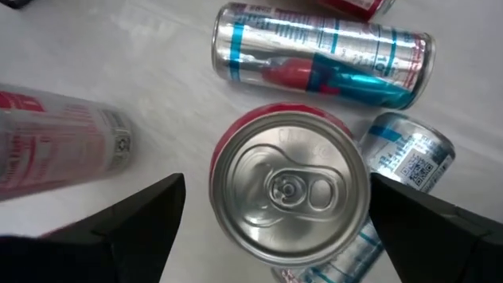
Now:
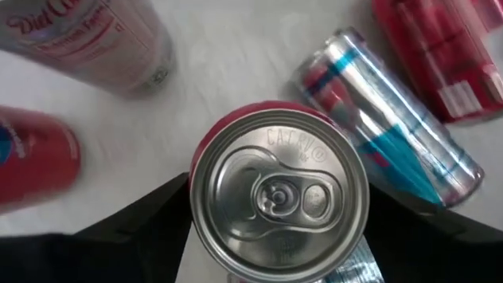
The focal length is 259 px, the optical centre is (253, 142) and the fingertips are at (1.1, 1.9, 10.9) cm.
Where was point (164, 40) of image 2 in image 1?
[103, 117]
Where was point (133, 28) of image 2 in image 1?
[60, 130]
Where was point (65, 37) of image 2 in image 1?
[7, 172]
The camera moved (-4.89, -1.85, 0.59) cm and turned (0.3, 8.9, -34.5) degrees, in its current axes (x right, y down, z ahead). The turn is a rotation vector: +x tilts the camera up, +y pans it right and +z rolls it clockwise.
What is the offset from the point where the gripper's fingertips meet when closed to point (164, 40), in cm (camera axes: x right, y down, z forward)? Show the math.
Same point in image 1: (103, 117)
Lens distortion: small
Without the rotation = (103, 117) rotated by (-0.3, -8.9, 34.5) degrees = (93, 15)
Parallax in x = 93 − 164 = -71 px
Pixels from centre = 93 − 253 = -160 px
Depth = (focal length × move right − pixels from centre × move ahead) / parallax = (259 × (-4.89) − (-160) × 0.59) / (-71) = (-1266.51 − (-94.4)) / (-71) = -1172.11 / (-71) = 16.5 cm
Right of the camera = (x − centre x) × depth / focal length = (164 − 253) × 16.5 / 259 = -5.7 cm
Down from the camera = (y − centre y) × depth / focal length = (40 − 142) × 16.5 / 259 = -6.5 cm
From the fingertips = (right, down, depth) − fingertips = (-5.7, -6.5, 16.5) − (1.1, 1.9, 10.9) = (-6.8, -8.4, 5.6) cm
Between the fingers? no
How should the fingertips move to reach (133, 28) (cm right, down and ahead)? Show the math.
Same point in image 1: (60, 130)
Lens distortion: small
Without the rotation = (60, 130) rotated by (-0.3, -8.9, 34.5) degrees = (40, -4)
Parallax in x = 40 − 133 = -93 px
Pixels from centre = 40 − 253 = -213 px
Depth = (focal length × move right − pixels from centre × move ahead) / parallax = (259 × (-4.89) − (-213) × 0.59) / (-93) = (-1266.51 − (-125.67)) / (-93) = -1140.84 / (-93) = 12.3 cm
Right of the camera = (x − centre x) × depth / focal length = (133 − 253) × 12.3 / 259 = -5.7 cm
Down from the camera = (y − centre y) × depth / focal length = (28 − 142) × 12.3 / 259 = -5.4 cm
From the fingertips = (right, down, depth) − fingertips = (-5.7, -5.4, 12.3) − (1.1, 1.9, 10.9) = (-6.8, -7.3, 1.4) cm
Between the fingers? no
